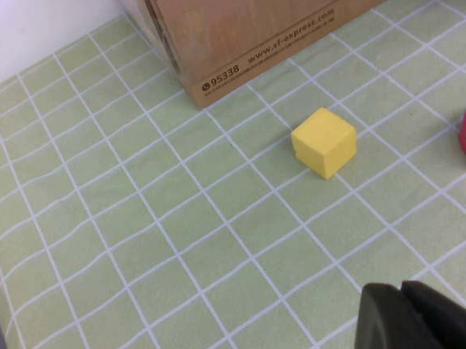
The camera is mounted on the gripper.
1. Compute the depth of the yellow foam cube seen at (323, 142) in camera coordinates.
I'd estimate 38.0 centimeters.
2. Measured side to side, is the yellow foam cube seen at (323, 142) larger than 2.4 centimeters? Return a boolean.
true
